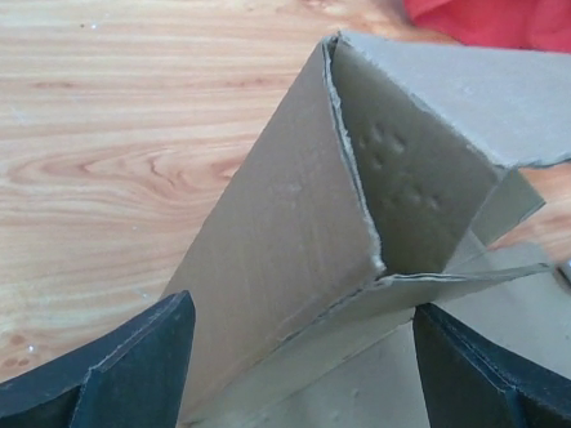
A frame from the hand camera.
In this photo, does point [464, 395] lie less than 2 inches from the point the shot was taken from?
no
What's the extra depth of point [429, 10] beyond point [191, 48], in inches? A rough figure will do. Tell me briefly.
6 inches, approximately.
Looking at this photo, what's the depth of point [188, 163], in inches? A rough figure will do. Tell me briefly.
13 inches from the camera.
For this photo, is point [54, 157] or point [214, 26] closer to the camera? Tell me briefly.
That's point [54, 157].
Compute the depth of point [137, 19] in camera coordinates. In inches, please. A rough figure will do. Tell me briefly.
The camera is 16 inches from point [137, 19].
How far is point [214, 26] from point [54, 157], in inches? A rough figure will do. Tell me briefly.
Close to 8 inches.
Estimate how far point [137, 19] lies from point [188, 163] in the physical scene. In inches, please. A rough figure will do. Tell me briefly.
6 inches or so.
